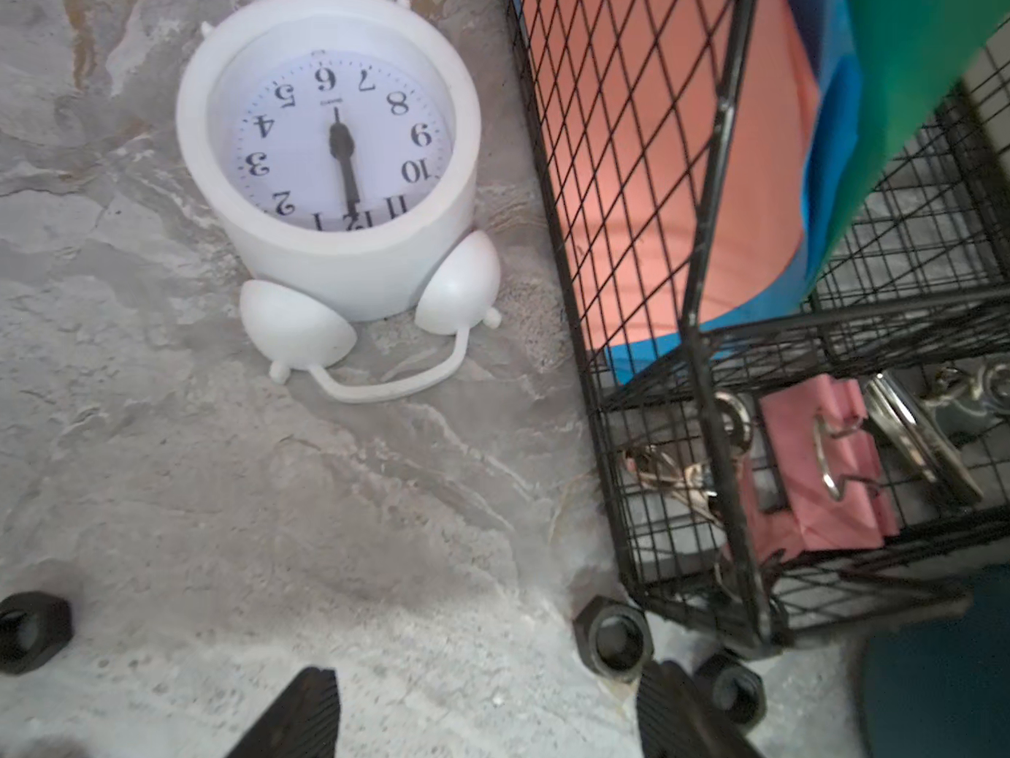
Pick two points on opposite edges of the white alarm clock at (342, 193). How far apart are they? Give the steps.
True size ≈ 7.4 cm
Edges: (229, 235), (479, 143)
Apparent size = √((479 - 229)² + (235 - 143)²) = 266 px
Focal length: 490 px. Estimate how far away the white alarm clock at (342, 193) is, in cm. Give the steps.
Depth = focal length · true size / apparent size = 490 · 7.4 / 266 = 13.6 cm
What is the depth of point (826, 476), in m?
0.150
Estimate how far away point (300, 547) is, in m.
0.152
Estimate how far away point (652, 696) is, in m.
0.092
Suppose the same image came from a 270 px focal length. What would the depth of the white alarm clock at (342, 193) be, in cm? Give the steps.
Depth = focal length · true size / apparent size = 270 · 7.4 / 266 = 7.5 cm
